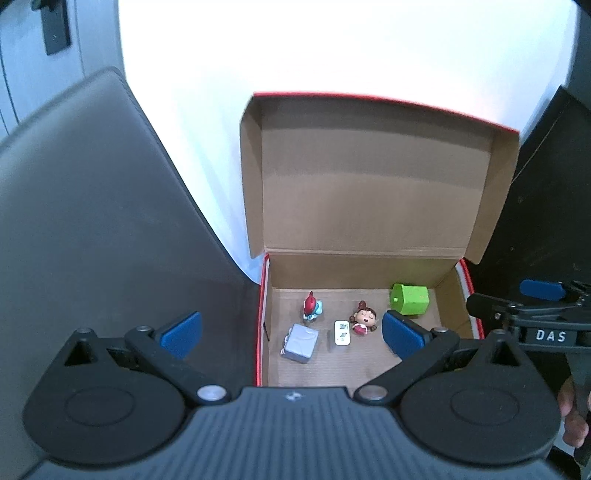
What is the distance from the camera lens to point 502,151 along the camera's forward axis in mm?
244

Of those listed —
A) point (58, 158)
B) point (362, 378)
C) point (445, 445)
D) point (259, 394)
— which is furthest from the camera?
point (362, 378)

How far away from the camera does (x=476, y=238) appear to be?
32.7 cm

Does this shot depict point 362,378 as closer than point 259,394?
No

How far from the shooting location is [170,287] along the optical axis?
239mm

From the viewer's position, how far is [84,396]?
4.8cm

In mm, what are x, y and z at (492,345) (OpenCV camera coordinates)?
(71, 33, 73)

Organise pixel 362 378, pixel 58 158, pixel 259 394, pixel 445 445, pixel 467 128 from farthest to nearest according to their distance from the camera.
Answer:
pixel 362 378 → pixel 467 128 → pixel 58 158 → pixel 259 394 → pixel 445 445

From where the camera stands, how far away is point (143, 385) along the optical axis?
58mm

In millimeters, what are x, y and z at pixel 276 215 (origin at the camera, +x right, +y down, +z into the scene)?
(-15, -46, 350)

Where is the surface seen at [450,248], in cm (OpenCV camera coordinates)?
(23.5, -0.4, 35.7)

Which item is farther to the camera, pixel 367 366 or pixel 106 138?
pixel 367 366

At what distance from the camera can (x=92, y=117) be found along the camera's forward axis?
0.149 meters

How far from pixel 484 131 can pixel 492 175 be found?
0.058m

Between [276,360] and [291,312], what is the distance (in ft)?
0.249

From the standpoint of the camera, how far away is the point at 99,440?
0.037 metres

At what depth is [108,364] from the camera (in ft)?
0.209

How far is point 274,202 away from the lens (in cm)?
34.1

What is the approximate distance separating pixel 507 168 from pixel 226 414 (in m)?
0.362

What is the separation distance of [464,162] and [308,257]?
24.3 centimetres

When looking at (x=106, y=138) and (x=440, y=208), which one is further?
(x=440, y=208)

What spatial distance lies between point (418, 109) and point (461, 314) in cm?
28.4

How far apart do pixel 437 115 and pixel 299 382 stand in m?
0.376
